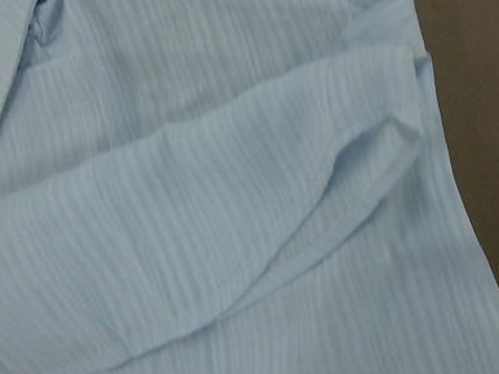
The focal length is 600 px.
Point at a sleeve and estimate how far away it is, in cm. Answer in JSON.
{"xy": [93, 266], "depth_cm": 28.4}
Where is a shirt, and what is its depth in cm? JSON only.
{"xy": [177, 197], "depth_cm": 27.5}
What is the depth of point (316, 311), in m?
0.254
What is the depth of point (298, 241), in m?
0.259
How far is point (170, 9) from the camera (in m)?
0.283
